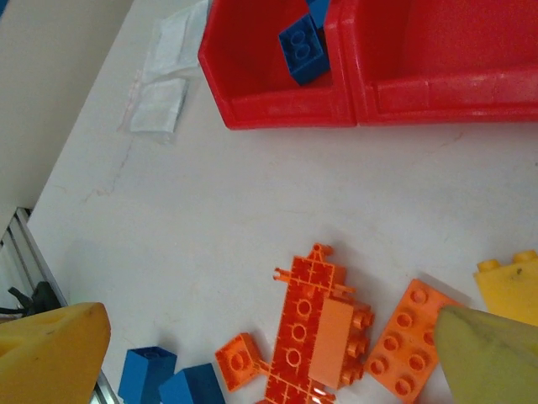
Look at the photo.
If this image were split down the middle into two tiles, which tile would lack the flat orange brick near x=403, y=341, right or left?
=> left
If the flat orange brick near x=403, y=341 were moved to the opposite side of the gripper, would it then be to the right of the gripper from the camera's view?
=> no
